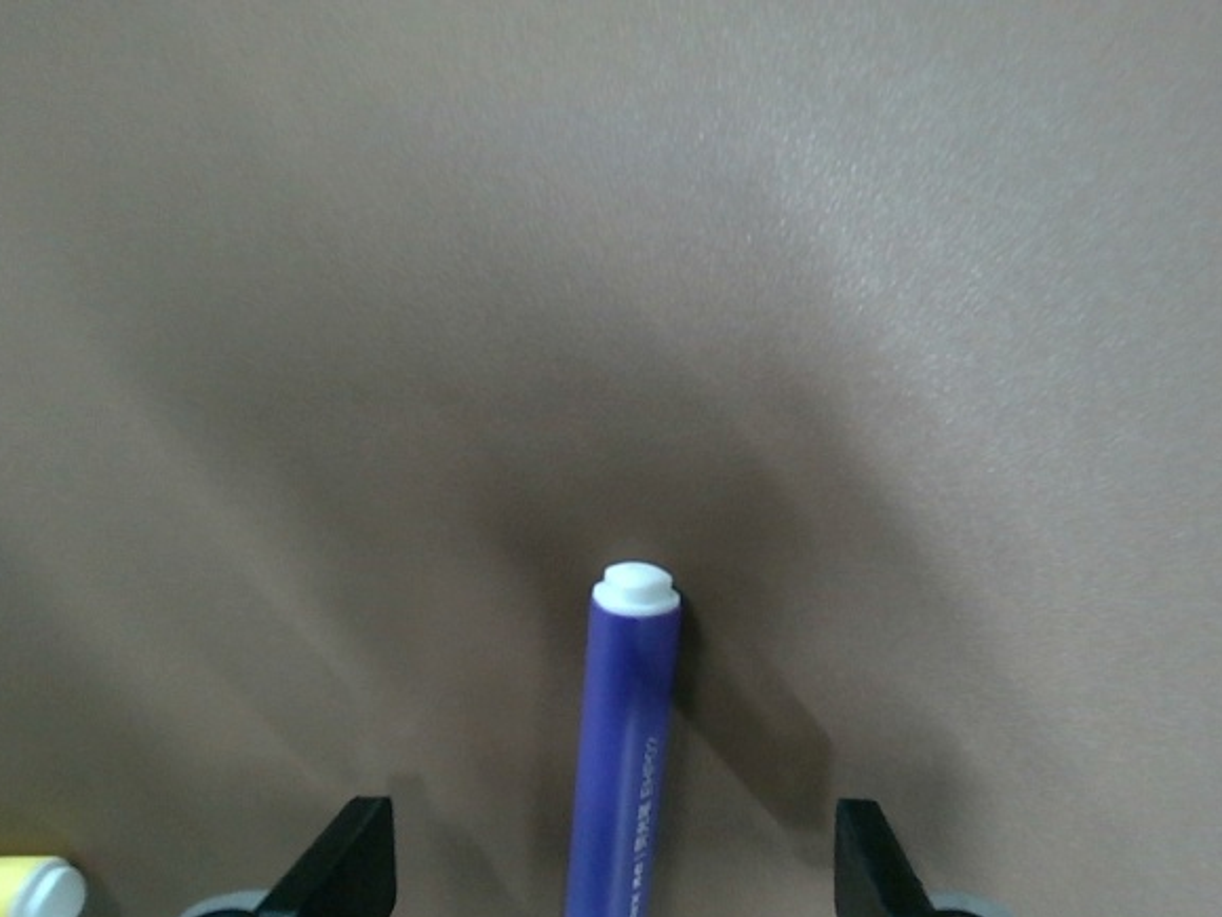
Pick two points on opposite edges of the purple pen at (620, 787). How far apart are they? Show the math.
True span ~ 1.6 cm
Opposite edges: (575, 783), (661, 792)
Span in pixels = sqrt((661 - 575)**2 + (792 - 783)**2) = 86 px
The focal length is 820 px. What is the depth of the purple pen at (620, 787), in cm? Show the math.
Distance = focal length * true span / span in pixels = 820 * 1.6 / 86 = 15.3 cm
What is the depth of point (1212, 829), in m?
0.14
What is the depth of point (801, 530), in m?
0.14
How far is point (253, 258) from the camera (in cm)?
14.1
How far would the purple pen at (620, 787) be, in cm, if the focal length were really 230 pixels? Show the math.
Distance = focal length * true span / span in pixels = 230 * 1.6 / 86 = 4.3 cm
